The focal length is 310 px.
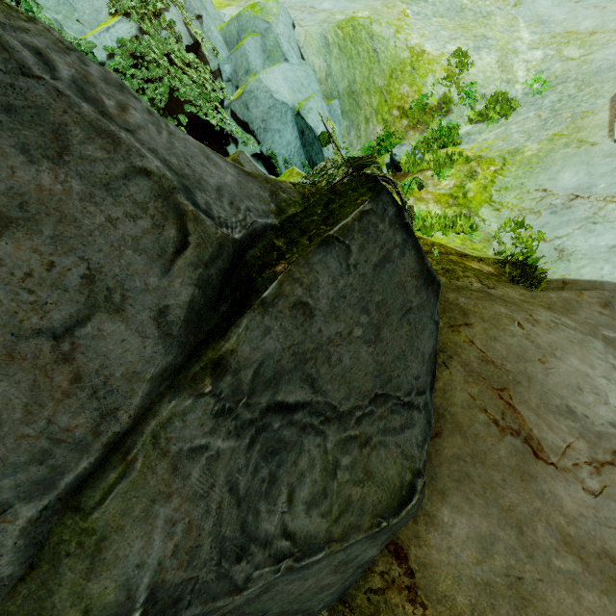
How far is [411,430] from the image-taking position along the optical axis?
7.42 ft

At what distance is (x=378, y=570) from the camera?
8.44ft

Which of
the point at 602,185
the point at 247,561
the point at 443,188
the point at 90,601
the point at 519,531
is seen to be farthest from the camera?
the point at 443,188

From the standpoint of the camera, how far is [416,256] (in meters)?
2.05

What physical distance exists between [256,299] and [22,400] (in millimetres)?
881

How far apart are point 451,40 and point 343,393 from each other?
14459mm

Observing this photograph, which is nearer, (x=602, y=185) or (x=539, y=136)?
(x=602, y=185)

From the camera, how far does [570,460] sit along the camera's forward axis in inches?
113

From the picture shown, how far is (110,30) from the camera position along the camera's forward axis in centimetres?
680

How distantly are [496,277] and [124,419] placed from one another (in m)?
5.49

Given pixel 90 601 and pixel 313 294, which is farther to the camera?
pixel 313 294

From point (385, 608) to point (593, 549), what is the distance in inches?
73.0

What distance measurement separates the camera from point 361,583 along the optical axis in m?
2.55

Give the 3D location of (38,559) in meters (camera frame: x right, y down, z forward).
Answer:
(-0.87, 0.82, 1.00)

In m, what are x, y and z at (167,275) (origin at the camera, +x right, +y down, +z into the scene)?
(-0.55, -0.13, 1.20)

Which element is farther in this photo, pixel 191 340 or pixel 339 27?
pixel 339 27

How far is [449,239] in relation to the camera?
22.7ft

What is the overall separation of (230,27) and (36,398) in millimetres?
15526

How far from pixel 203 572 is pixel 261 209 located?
1726 mm

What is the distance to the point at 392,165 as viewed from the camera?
9.66m

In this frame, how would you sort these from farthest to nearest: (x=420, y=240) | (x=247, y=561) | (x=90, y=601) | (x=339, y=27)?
(x=339, y=27) → (x=420, y=240) → (x=247, y=561) → (x=90, y=601)

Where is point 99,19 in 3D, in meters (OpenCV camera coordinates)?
(-5.13, -7.10, 7.58)

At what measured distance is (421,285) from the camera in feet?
7.08
